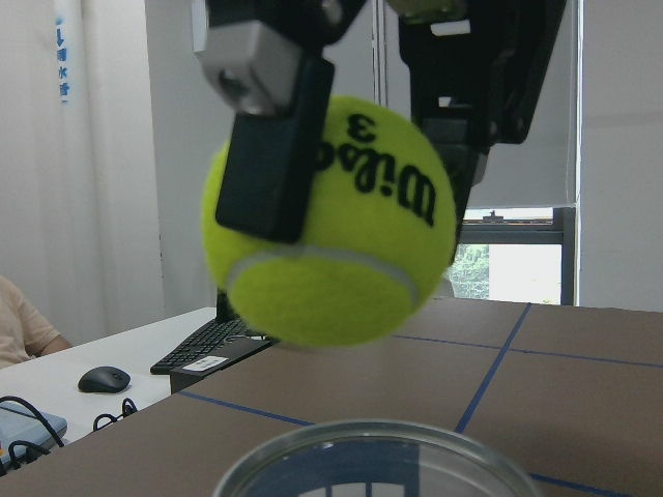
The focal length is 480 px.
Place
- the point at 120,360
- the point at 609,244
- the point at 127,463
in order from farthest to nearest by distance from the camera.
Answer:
the point at 609,244 → the point at 120,360 → the point at 127,463

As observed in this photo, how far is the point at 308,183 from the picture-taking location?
4.13 inches

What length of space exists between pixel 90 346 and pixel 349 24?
139.4 centimetres

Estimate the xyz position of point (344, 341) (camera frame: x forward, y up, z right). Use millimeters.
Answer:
(123, -23, 3)

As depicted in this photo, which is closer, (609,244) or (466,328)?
(466,328)

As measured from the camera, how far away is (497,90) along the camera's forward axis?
158mm

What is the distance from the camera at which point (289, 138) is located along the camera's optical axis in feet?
0.331

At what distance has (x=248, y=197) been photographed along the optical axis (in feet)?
0.347

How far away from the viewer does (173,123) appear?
230.7cm

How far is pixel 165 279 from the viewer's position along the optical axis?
7.456ft

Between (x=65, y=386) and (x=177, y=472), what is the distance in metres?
0.647

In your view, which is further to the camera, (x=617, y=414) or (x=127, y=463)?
(x=617, y=414)

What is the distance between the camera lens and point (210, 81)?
0.101 metres

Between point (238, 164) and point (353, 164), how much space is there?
0.085 ft

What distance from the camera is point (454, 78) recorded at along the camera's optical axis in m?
0.161

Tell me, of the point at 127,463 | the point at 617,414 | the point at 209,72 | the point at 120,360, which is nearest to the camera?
the point at 209,72

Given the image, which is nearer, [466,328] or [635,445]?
[635,445]

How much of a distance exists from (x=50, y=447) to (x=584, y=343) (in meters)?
0.928

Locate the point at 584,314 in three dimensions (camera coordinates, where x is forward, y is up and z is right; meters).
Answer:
(1.093, -0.145, 0.576)

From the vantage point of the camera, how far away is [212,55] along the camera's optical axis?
9.7 centimetres

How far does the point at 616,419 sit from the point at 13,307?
5.061 feet

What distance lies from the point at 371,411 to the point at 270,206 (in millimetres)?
578

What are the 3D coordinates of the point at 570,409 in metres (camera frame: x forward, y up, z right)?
(0.619, -0.205, 0.308)
